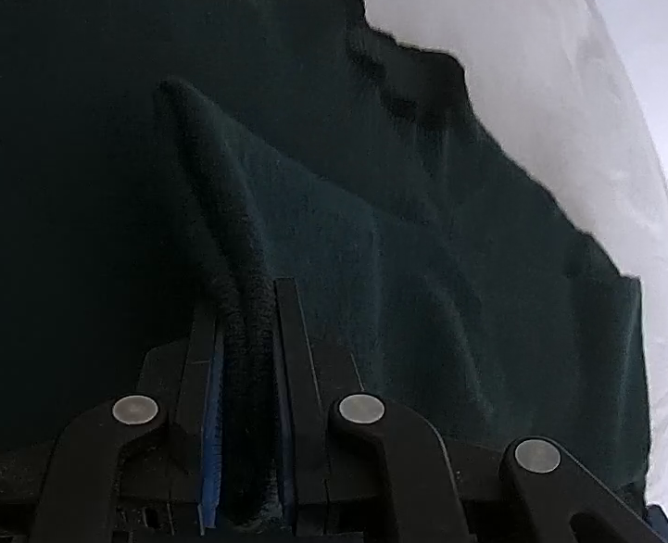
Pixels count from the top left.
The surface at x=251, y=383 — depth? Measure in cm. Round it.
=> Around 12 centimetres
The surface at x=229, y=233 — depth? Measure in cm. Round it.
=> Around 14 centimetres
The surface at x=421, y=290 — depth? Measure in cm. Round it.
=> Around 23 centimetres
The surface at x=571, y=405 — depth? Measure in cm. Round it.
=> Around 31 centimetres
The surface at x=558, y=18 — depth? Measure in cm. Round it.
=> Around 63 centimetres
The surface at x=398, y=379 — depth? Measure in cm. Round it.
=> Around 21 centimetres
